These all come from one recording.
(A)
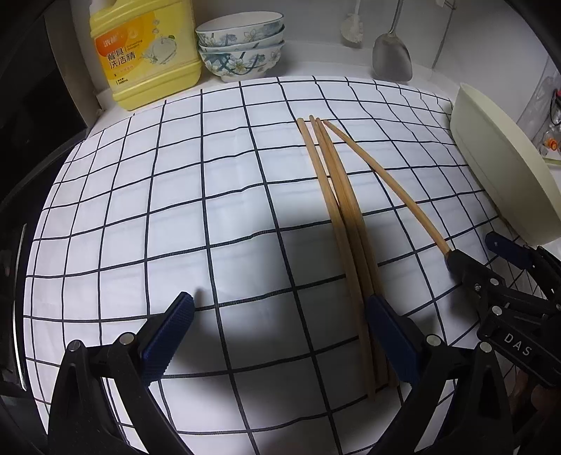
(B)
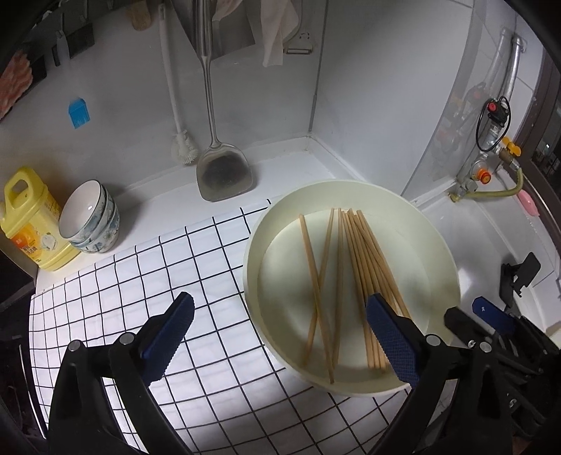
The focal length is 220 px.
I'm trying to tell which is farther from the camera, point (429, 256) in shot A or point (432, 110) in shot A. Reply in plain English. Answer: My answer is point (432, 110) in shot A.
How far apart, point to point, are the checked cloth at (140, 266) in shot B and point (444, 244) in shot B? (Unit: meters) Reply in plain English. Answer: roughly 0.465m
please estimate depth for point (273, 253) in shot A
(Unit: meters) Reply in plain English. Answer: It's about 0.132m away.
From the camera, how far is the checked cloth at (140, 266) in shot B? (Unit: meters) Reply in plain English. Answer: That's 0.284m.
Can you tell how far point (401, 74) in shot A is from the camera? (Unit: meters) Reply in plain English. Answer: It's about 0.262m away.
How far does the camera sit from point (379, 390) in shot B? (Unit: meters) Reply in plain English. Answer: 0.151m.
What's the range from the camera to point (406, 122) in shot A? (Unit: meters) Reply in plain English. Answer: The camera is 0.216m from point (406, 122) in shot A.
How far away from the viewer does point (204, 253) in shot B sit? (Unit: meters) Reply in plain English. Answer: Around 0.310m.
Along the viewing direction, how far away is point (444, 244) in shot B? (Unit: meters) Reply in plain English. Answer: Around 0.250m.
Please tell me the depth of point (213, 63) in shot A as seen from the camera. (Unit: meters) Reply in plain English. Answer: Close to 0.200m.
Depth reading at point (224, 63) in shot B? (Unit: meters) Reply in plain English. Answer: Approximately 0.258m.
